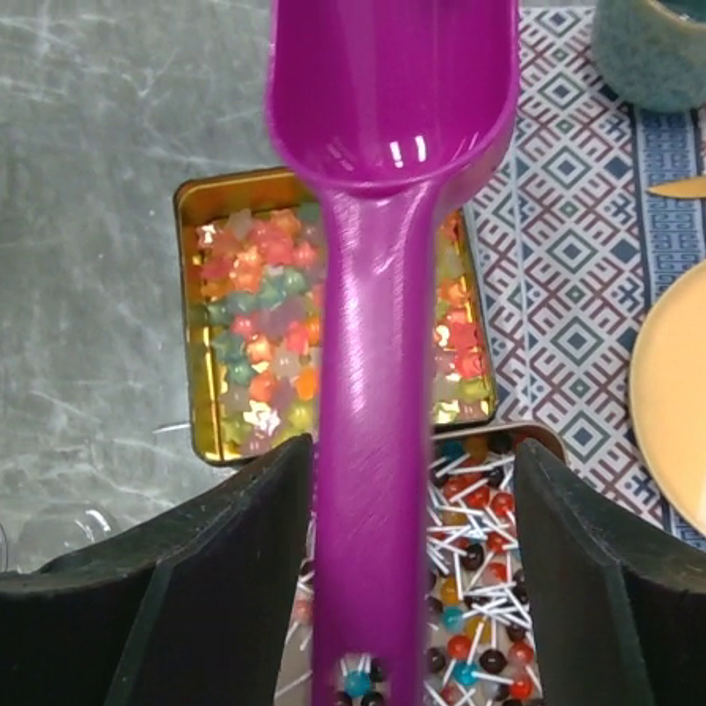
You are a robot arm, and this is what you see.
- Could you estimate how far the patterned cloth seen at (580, 248) is from the fingertips of the gripper? Round it.
- 0.30 metres.
- How much more must the gripper move forward for its fingers to be level with the gummy tin seen at (250, 228)? Round it.
- 0.25 metres.
- Distance from the jaw tips to the scoop along the approach axis? Round it.
- 0.07 metres.
- Relative to my fingertips, how far to the side is the gummy tin seen at (250, 228)? Round it.
- 0.12 metres left.
